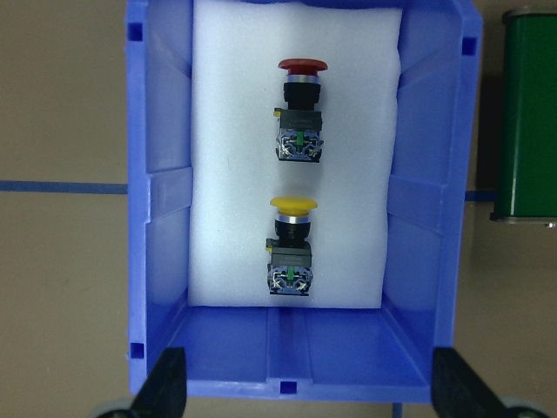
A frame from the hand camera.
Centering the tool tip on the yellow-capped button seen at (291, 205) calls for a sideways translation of 0.2 inches left.
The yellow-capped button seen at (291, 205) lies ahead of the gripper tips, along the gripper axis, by 6.5 inches.
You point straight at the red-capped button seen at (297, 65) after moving 0.1 inches left and 5.8 inches up.
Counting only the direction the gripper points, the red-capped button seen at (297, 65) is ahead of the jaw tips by 6.2 inches.
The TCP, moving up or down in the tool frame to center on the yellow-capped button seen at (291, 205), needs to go 1.7 inches up.
